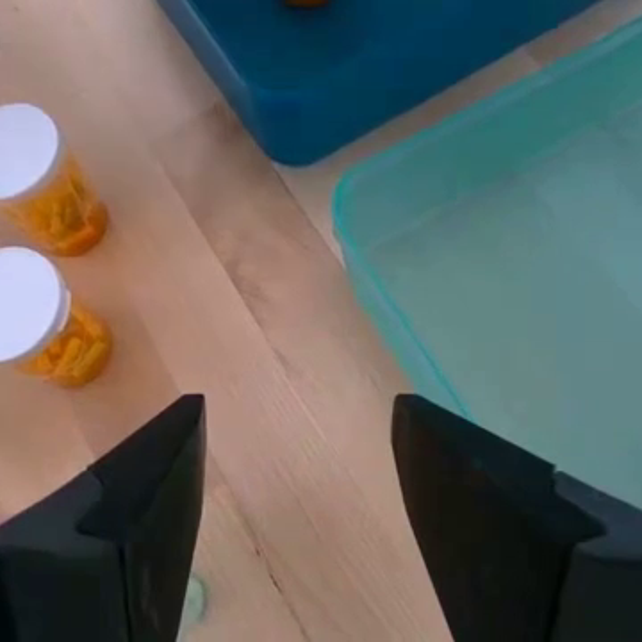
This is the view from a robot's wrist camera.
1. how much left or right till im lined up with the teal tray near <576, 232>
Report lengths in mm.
right 136 mm
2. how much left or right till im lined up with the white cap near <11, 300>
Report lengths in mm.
left 92 mm
